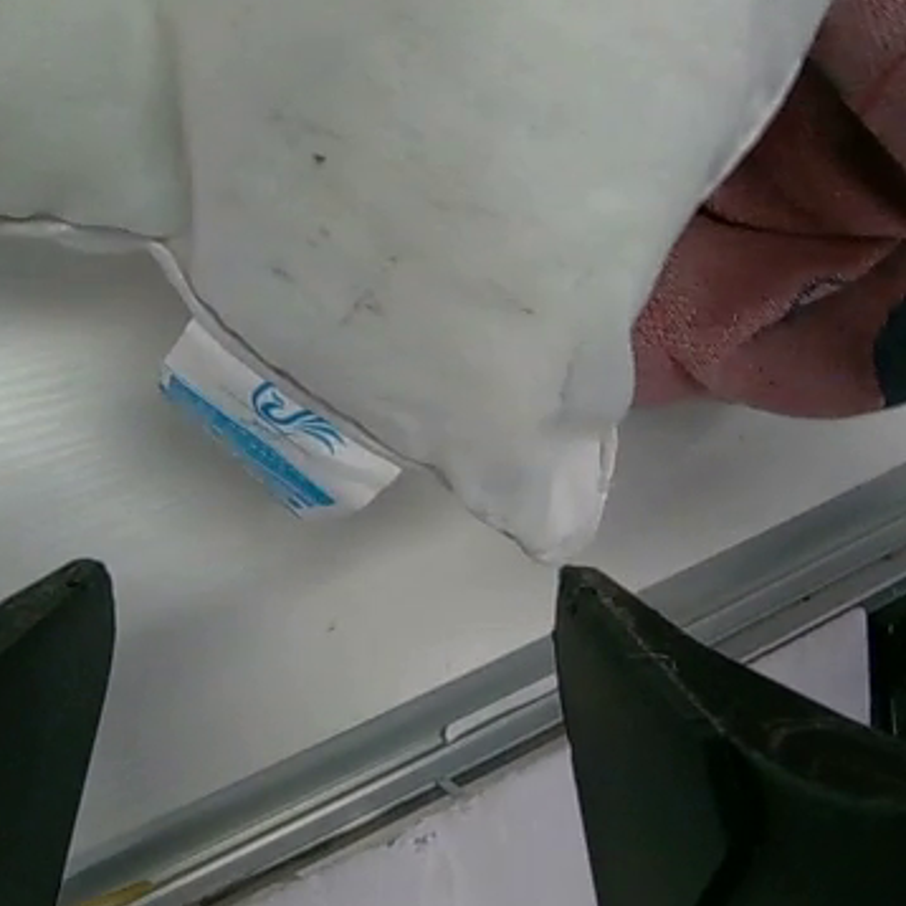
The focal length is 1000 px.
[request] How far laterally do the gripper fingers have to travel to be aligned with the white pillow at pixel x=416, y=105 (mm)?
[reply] right: 12 millimetres
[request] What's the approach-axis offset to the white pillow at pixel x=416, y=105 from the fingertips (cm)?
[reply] 4.2 centimetres
